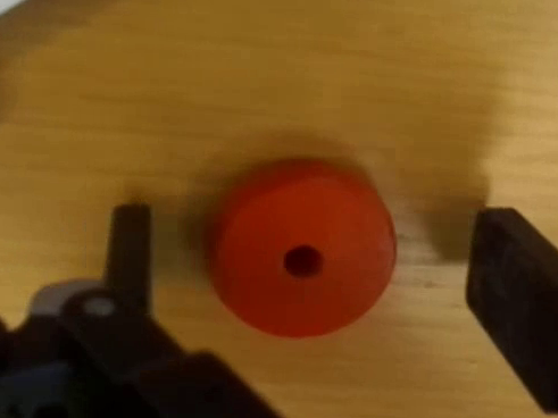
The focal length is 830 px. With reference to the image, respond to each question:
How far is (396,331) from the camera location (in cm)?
18.9

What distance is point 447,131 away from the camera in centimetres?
16.7

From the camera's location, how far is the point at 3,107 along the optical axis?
150 millimetres

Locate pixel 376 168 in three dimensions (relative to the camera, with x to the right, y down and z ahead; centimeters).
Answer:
(1.9, -0.8, 16.9)

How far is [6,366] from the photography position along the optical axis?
0.11 meters

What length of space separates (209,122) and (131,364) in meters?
0.06

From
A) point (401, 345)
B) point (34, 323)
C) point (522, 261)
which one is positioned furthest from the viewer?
point (401, 345)

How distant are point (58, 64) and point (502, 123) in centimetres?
8.6

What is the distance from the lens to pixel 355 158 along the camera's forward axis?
0.17 m

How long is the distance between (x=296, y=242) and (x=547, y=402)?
0.05 m

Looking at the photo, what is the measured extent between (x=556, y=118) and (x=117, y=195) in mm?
86

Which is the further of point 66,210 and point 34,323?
point 66,210

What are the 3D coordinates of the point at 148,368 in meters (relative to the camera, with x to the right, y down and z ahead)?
(-0.016, 0.019, 0.101)

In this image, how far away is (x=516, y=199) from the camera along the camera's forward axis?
177 millimetres

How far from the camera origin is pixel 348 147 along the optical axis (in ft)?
0.54

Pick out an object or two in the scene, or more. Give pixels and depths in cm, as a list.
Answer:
- round orange-red block (301,222): 16.0 cm

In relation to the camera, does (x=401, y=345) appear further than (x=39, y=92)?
Yes

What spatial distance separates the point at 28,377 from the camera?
0.11 metres
